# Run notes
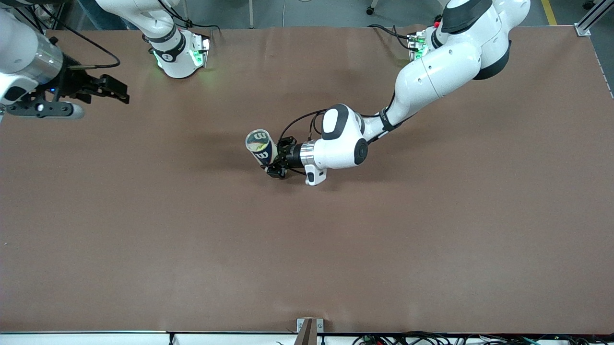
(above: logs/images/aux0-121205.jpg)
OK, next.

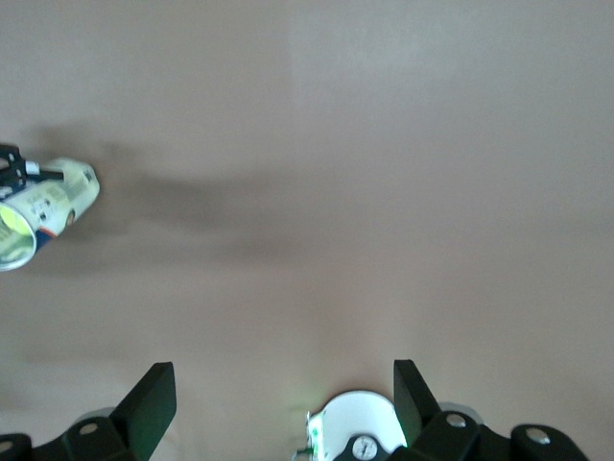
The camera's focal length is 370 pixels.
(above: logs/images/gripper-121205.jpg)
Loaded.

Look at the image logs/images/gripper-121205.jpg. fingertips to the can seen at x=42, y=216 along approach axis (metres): 0.281
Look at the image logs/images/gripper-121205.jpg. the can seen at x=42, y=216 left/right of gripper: left
